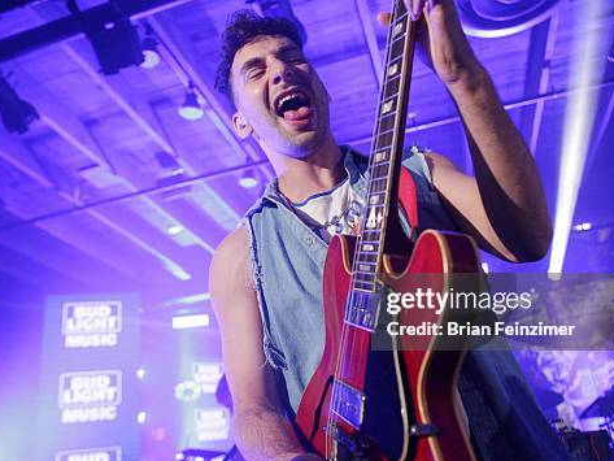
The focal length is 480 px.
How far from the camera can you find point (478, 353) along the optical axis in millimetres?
1139

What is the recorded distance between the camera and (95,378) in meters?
9.56

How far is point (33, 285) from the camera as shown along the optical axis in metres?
10.7

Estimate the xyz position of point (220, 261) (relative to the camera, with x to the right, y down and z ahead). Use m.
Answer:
(-0.34, 0.12, 1.88)

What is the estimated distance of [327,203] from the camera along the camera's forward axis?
1.65 metres

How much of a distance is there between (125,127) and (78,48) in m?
1.65

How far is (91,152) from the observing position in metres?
7.29

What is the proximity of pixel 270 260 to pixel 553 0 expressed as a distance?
15.7ft

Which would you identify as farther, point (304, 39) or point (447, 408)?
point (304, 39)

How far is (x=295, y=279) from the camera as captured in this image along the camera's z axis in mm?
1561

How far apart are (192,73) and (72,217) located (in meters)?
4.47

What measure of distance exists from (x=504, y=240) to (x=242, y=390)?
961mm

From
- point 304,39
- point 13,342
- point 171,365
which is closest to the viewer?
point 304,39

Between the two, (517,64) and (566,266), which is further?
(566,266)

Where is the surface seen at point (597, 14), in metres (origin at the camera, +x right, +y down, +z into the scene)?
(3.45, -2.56, 5.73)

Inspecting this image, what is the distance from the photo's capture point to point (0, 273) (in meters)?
9.83

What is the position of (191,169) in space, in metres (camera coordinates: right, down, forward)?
(-1.96, -1.04, 8.12)

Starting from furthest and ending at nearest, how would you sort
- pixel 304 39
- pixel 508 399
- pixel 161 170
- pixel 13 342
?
pixel 13 342
pixel 161 170
pixel 304 39
pixel 508 399

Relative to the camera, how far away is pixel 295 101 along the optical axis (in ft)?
5.91

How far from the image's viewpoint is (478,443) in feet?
3.40

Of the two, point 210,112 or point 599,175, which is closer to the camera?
point 210,112

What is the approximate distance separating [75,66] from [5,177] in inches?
122

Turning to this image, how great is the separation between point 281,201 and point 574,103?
6902mm
